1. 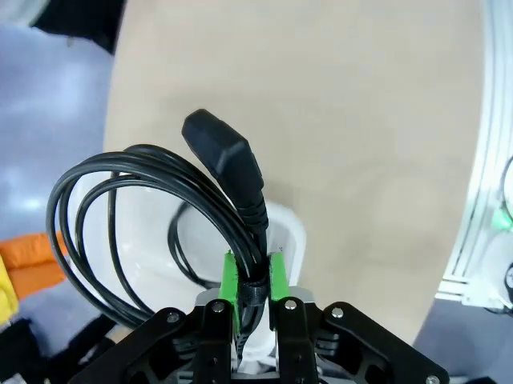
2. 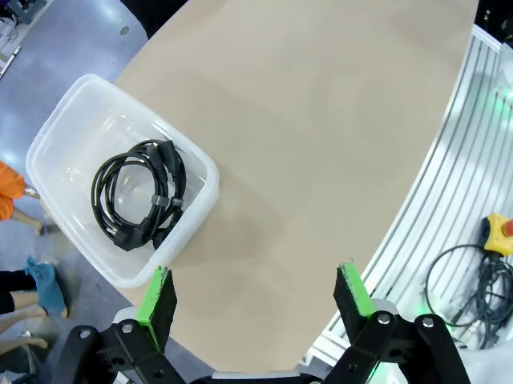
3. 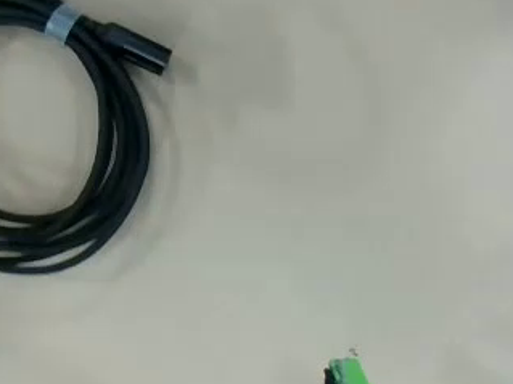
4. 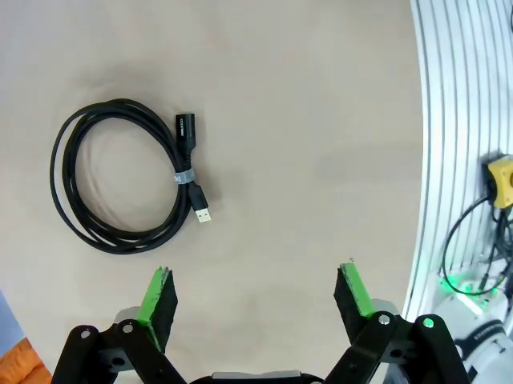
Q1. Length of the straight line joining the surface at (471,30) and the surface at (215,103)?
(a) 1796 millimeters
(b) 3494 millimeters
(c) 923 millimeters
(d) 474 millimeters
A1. d

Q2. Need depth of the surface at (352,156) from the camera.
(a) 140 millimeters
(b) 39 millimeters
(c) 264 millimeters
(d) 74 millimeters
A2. c

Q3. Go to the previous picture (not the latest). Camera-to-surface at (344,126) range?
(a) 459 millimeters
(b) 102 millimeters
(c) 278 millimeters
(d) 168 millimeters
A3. c

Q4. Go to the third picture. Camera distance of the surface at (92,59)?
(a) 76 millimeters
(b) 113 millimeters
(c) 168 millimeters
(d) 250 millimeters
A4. d

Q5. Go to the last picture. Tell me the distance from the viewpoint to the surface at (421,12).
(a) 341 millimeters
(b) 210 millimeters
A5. a

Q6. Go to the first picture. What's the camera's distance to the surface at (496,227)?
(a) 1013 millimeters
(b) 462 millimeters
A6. b

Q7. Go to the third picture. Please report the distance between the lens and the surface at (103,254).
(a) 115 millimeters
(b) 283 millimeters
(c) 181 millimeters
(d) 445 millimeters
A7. b

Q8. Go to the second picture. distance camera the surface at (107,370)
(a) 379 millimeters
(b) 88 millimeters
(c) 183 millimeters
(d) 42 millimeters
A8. b

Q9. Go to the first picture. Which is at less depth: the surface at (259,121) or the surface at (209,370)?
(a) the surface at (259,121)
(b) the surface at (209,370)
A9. b

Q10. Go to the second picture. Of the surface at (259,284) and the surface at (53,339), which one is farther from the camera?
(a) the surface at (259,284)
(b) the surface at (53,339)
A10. b

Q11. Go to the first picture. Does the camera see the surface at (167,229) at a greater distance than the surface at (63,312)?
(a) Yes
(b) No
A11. b

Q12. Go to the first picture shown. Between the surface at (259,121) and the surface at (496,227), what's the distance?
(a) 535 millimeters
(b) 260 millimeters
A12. a

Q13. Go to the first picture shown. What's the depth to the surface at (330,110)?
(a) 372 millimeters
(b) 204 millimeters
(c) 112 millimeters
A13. a

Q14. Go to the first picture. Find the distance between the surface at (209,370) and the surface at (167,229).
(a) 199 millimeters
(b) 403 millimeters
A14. b

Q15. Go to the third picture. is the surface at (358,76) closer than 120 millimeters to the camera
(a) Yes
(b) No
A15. b

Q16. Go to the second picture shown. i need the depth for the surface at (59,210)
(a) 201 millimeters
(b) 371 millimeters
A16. b

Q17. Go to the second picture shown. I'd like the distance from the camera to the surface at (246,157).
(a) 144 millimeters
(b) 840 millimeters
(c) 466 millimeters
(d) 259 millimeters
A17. c

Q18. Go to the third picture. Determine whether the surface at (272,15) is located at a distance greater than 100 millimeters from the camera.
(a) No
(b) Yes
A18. b

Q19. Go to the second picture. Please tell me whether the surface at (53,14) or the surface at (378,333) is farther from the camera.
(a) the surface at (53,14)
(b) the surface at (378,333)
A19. a

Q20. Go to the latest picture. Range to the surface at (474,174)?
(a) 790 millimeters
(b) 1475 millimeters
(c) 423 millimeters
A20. c

